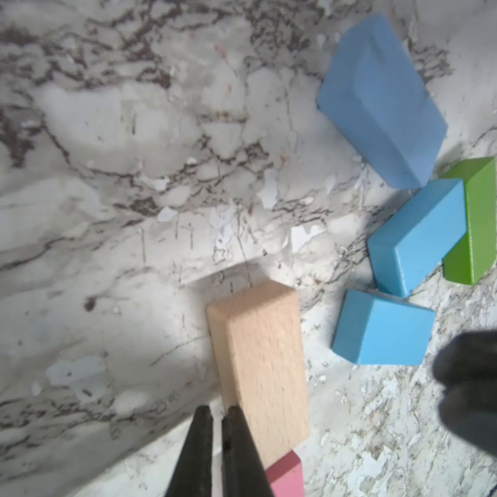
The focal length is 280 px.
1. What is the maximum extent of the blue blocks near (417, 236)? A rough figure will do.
approximately 6 cm
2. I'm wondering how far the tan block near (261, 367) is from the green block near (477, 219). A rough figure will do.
approximately 15 cm
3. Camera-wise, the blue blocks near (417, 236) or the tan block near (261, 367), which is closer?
the tan block
